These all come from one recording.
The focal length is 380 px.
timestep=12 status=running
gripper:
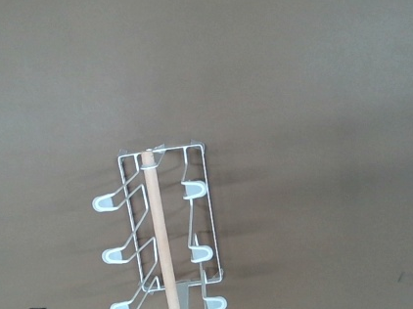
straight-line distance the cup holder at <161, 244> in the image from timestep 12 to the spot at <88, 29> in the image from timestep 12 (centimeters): 34.6
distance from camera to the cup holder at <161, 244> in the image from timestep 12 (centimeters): 42.7
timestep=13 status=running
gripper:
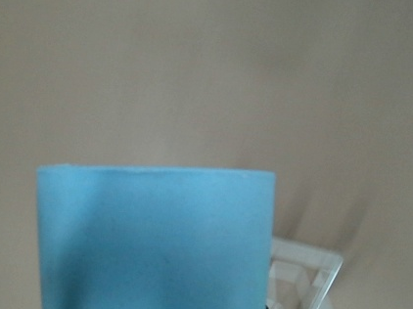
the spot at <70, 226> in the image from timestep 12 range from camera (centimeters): 60.1
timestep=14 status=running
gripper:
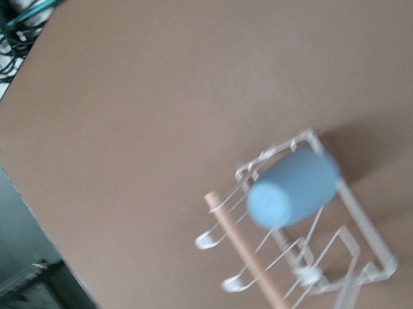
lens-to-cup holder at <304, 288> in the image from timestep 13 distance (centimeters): 53.4
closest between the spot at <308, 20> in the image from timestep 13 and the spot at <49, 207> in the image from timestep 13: spot at <49, 207> in the image from timestep 13
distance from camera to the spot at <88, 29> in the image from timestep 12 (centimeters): 57.1
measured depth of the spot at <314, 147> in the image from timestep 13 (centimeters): 46.8
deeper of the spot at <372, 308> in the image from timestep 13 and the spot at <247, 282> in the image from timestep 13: spot at <372, 308> in the image from timestep 13
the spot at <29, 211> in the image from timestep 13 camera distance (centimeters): 51.4
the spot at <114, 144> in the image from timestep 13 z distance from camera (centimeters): 47.7
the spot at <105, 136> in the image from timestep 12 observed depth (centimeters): 58.8
